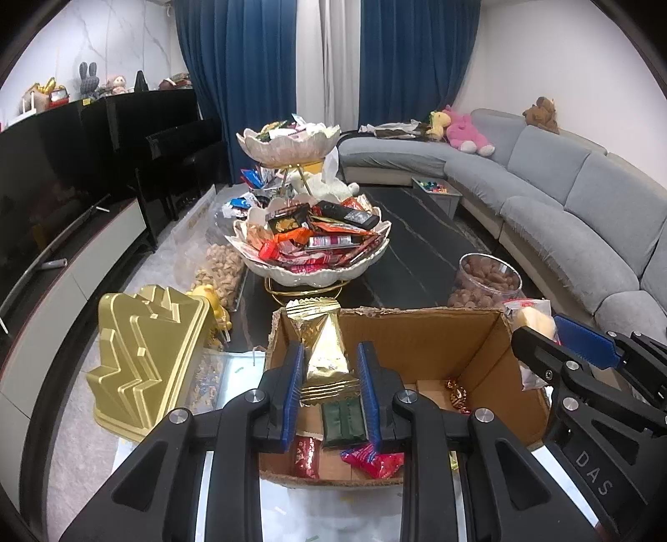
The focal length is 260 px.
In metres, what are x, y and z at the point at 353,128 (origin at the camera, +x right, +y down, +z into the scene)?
(0.221, -1.500, 2.157)

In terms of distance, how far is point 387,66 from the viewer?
5.669ft

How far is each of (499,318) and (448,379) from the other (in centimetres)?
12.6

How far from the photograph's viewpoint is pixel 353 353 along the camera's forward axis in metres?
0.260

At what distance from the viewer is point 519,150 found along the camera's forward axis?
136.3cm

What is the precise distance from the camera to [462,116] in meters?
1.890

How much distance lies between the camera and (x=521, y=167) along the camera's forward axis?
1.355 metres

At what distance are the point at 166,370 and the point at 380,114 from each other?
8.550ft

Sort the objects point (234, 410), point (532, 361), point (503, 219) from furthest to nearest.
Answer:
point (503, 219) → point (532, 361) → point (234, 410)

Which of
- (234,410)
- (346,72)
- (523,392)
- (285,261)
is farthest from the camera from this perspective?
(346,72)

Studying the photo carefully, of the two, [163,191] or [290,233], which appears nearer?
[290,233]

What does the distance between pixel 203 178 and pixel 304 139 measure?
5.612 ft

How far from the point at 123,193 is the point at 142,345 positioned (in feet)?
5.179

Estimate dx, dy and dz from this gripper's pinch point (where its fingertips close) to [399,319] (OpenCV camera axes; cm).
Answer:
(6.4, -0.2, 10.1)

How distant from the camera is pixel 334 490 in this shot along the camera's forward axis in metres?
0.219

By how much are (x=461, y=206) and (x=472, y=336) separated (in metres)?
1.689

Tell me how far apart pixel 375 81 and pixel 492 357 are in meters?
2.566

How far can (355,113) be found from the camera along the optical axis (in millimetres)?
2068

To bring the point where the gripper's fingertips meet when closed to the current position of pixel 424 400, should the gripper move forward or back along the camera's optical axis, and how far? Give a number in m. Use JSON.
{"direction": "back", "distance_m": 0.056}

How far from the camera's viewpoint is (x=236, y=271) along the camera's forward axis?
0.502 m

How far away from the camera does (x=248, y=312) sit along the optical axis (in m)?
0.441

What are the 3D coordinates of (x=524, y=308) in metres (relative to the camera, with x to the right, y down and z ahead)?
(0.111, 0.014, 0.116)

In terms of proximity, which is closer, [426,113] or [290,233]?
[290,233]

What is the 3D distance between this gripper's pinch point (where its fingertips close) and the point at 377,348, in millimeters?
144

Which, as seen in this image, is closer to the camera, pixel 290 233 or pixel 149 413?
pixel 149 413

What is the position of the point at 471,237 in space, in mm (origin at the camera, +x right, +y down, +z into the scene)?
(891, -290, 1427)

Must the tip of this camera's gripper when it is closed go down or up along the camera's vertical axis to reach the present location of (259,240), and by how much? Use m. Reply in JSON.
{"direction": "up", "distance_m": 0.107}
